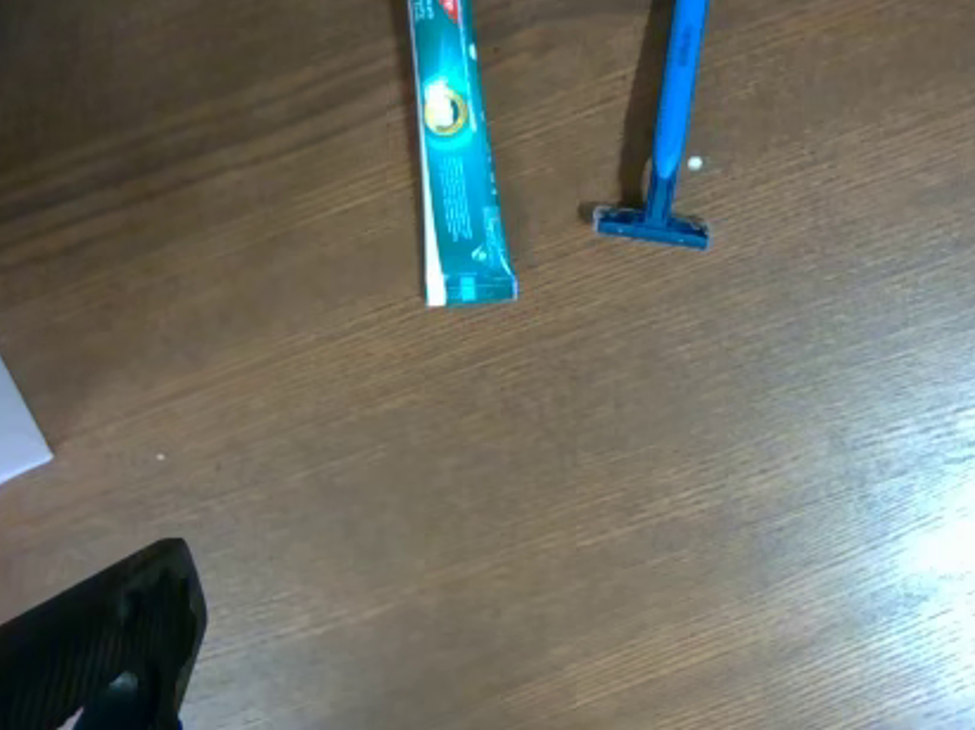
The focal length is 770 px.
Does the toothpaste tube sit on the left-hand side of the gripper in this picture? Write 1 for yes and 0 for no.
1

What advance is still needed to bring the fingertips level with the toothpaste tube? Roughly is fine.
About 8 in

